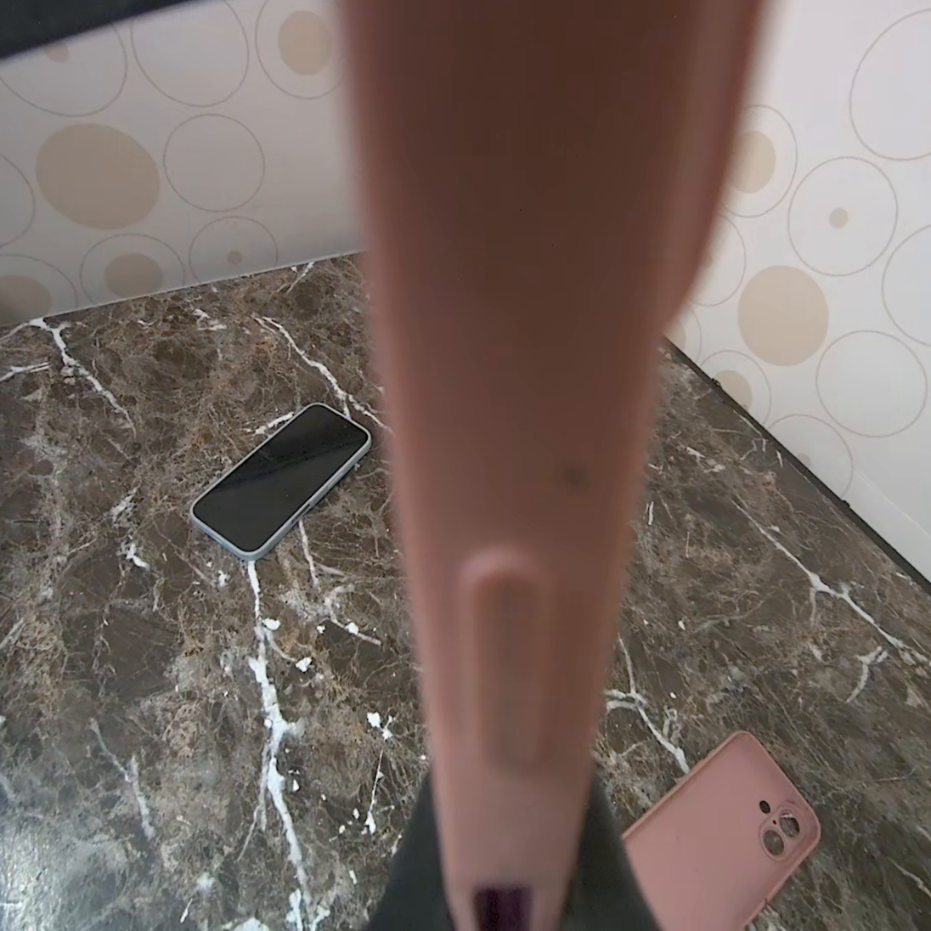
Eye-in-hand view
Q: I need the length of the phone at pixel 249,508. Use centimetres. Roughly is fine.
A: About 15 cm.
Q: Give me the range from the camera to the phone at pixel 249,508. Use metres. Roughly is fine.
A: About 0.47 m.
